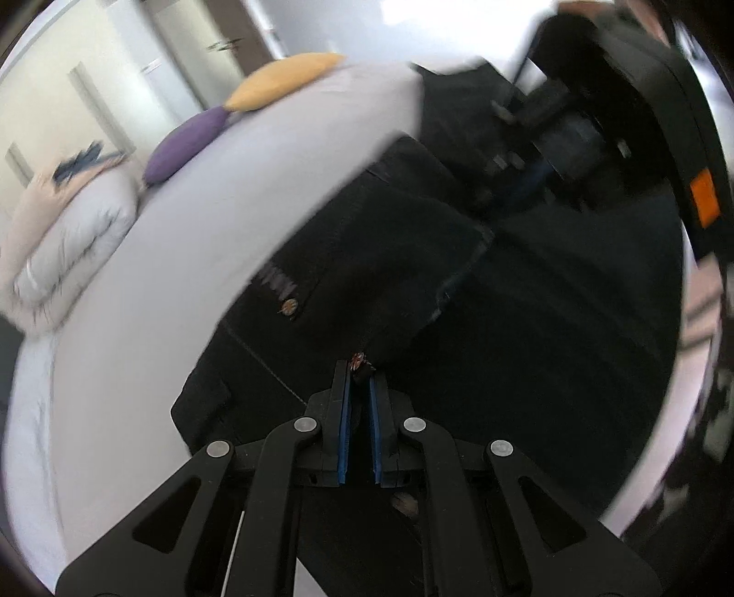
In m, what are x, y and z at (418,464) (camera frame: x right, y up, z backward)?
(0.014, -0.042, -0.062)

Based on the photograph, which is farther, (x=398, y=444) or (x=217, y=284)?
(x=217, y=284)

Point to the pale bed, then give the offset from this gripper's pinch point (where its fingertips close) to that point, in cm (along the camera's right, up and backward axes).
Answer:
(184,276), offset (-26.7, 6.6, -23.6)

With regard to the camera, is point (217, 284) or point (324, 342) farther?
point (217, 284)

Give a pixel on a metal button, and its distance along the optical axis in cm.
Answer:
(290, 306), 15.9 cm

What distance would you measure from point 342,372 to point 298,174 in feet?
1.26

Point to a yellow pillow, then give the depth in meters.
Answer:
[285, 81], 0.728 meters

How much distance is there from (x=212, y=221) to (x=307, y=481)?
1.557 feet

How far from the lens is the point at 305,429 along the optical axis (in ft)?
0.23

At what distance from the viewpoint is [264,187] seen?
0.43m

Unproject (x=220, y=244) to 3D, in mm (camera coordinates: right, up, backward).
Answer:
(-206, 76, -374)

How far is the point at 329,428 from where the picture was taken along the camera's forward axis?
0.07 metres

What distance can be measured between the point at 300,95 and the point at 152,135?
1.91 meters

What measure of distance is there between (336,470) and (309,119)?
67.3cm

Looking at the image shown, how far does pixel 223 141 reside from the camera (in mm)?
737

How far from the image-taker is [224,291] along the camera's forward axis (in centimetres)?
31.0

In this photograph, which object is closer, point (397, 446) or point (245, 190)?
point (397, 446)

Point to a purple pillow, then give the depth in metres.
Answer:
(188, 143), 0.751 metres

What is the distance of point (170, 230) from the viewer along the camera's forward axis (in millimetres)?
489

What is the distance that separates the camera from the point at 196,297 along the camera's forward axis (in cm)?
32.5

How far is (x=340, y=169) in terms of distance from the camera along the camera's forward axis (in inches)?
14.49

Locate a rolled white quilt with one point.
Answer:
(69, 248)
